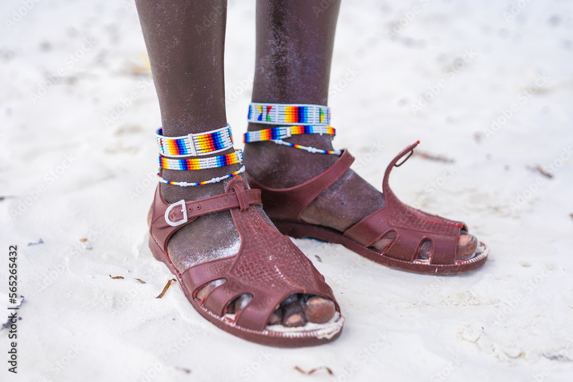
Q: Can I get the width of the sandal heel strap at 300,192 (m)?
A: Maybe 0.021m.
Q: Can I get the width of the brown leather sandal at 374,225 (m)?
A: Maybe 0.118m.
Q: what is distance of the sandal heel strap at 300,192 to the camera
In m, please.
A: Roughly 0.580m.
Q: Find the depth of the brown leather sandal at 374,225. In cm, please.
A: Its depth is about 57.1cm.
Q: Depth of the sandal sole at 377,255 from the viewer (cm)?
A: That's 57.3cm.
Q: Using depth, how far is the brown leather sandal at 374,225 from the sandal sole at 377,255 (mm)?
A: I get 29mm.
